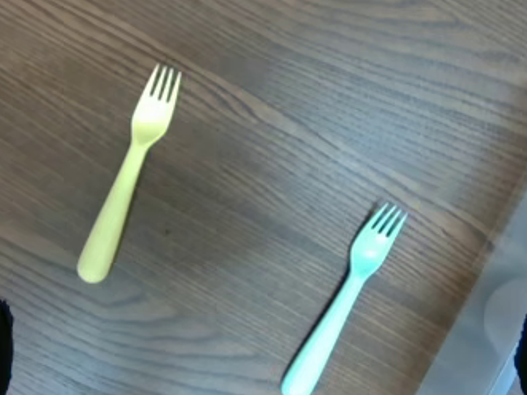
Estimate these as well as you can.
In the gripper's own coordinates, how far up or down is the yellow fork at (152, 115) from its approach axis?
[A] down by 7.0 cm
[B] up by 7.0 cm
[A] down by 7.0 cm
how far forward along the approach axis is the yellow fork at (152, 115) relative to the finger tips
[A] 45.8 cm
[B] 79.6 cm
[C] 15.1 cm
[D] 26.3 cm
[D] 26.3 cm
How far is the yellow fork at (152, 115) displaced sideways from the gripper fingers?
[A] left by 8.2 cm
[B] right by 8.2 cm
[A] left by 8.2 cm
